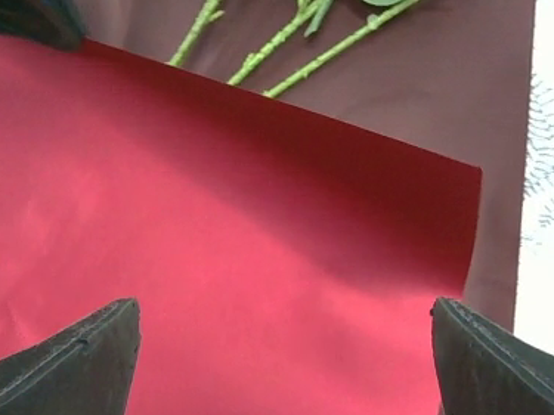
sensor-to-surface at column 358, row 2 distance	368 millimeters
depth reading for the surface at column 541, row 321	305 millimeters
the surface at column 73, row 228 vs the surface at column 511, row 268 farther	the surface at column 73, row 228
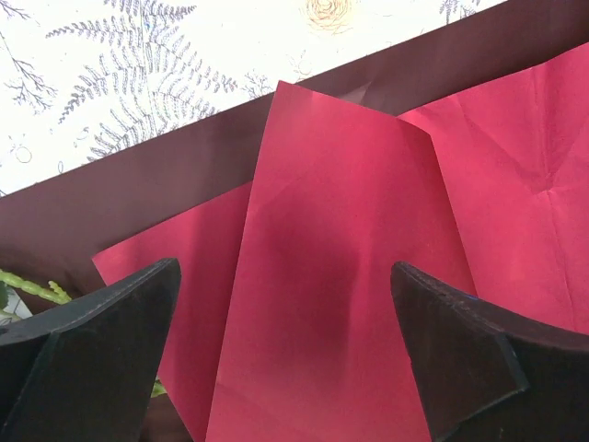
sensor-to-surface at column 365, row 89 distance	216 millimeters
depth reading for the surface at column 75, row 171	199 millimeters
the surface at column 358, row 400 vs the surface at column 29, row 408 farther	the surface at column 358, row 400
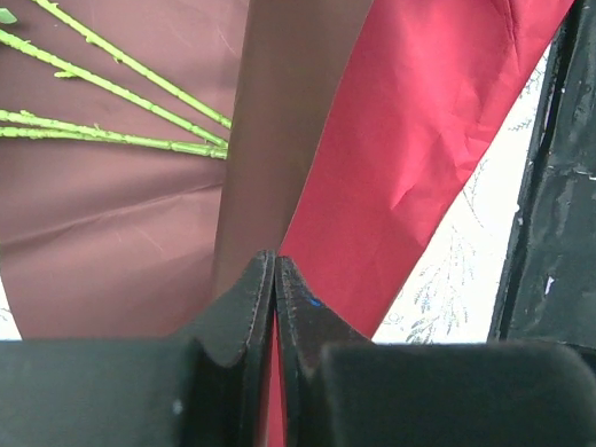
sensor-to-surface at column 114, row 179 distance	281 millimeters
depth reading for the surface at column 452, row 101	269 millimeters
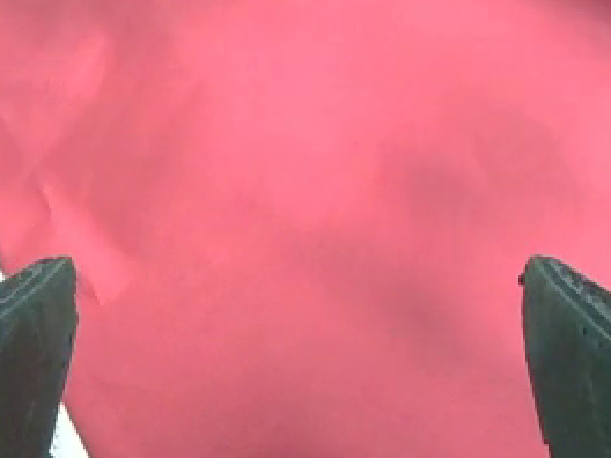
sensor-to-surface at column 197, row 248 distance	331 millimeters
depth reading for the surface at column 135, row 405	334 millimeters
